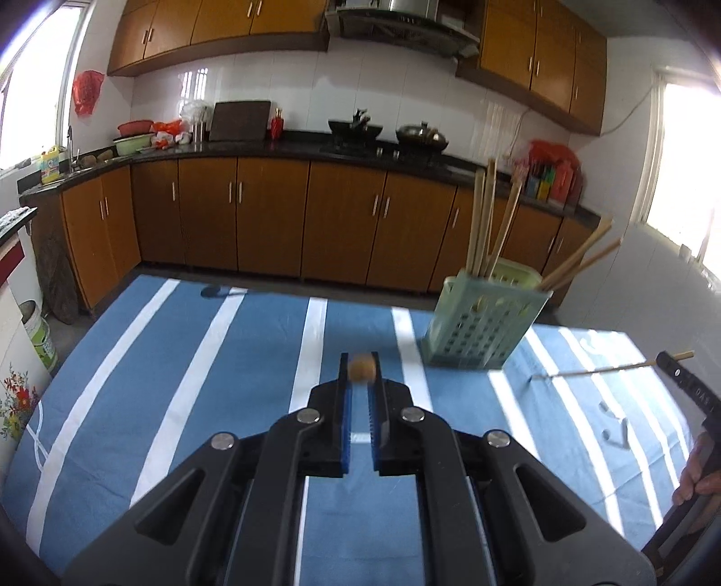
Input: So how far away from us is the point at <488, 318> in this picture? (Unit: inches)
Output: 12.0 in.
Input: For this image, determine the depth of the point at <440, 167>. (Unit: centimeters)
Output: 147.0 cm.
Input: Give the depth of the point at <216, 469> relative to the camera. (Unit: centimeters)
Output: 4.8 cm.
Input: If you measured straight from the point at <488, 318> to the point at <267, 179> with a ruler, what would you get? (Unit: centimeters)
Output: 125.6 cm.
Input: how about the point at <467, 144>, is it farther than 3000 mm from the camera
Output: No.
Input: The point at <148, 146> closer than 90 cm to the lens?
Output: No.
